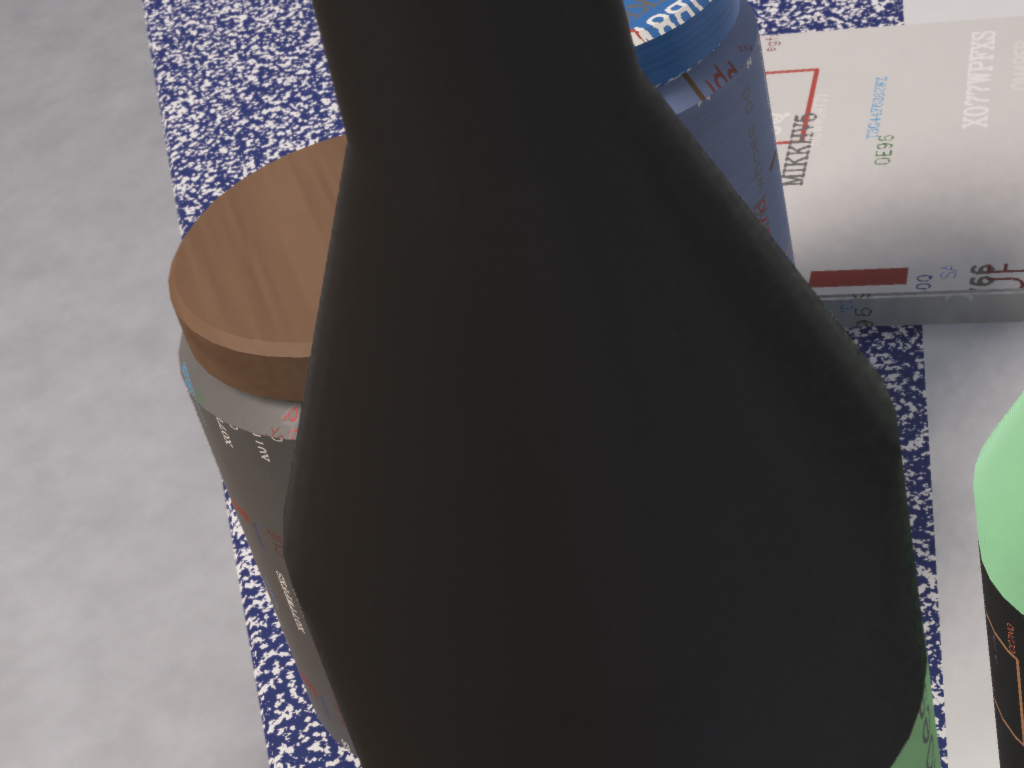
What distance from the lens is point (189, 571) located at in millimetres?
1541

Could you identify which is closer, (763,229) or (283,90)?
(763,229)

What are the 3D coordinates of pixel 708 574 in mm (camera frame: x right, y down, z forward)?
(21, 20, 212)

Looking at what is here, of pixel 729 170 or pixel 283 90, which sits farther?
pixel 283 90

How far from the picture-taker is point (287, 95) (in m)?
0.74

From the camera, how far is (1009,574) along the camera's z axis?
34.7 centimetres

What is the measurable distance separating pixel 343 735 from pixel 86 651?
1076 millimetres

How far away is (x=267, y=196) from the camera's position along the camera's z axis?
1.411 feet

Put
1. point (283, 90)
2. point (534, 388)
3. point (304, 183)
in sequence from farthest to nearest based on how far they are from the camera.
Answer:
point (283, 90) > point (304, 183) > point (534, 388)

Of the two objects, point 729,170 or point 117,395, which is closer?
point 729,170

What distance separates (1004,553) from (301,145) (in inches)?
16.17

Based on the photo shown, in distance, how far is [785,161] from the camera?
0.61 meters

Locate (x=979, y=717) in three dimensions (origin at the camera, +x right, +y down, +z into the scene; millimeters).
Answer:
(103, 73, 440)

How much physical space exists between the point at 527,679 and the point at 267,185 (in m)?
0.24

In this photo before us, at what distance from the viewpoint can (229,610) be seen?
1496 millimetres

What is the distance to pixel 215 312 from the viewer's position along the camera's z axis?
399 millimetres

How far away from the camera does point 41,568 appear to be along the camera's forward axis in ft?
5.19

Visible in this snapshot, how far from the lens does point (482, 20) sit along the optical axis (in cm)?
19.1

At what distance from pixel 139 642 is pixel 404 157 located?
133.2cm

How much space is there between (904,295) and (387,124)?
0.37 meters

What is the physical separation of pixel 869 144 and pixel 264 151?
0.22 meters

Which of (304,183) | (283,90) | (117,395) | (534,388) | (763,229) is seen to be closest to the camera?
(534,388)

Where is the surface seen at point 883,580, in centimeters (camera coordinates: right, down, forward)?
(4.3, 2.2, 23.0)
